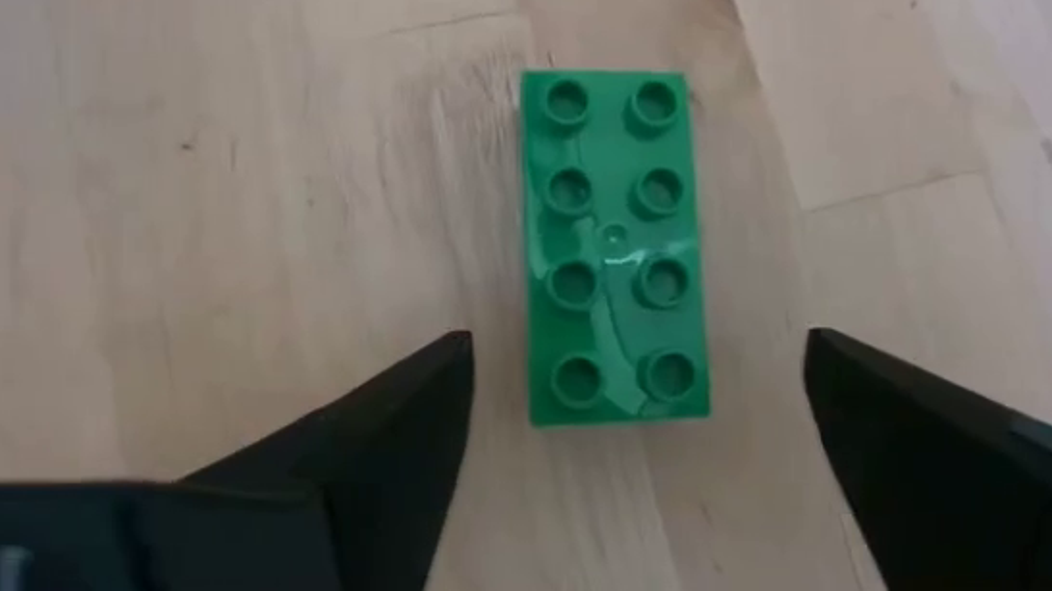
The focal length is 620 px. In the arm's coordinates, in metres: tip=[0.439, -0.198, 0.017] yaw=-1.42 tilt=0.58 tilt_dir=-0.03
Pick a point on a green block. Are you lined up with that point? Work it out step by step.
Green block: at (609, 189)
Going straight down, the gripper lands at: (636, 353)
Gap right in the image ≈ -0.007 m
Gap up in the image ≈ 0.025 m
Image right, in the arm's axes = (cos(yaw), sin(yaw)) = (cos(-1.42), sin(-1.42)) = (0.150, -0.989)
Image up, in the arm's axes = (-sin(yaw), cos(yaw)) = (0.989, 0.150)
Move = gap right × image right + gap up × image up = -0.007 × (0.150, -0.989) + 0.025 × (0.989, 0.150) = (0.024, 0.011) m
New position = tip + move = (0.439, -0.198) + (0.024, 0.011) = (0.463, -0.187) m
Distance to move = √(0.024² + 0.011²) = 0.026 m
Lined up (within 0.02 m)? 0.026 ≥ 0.02, so no
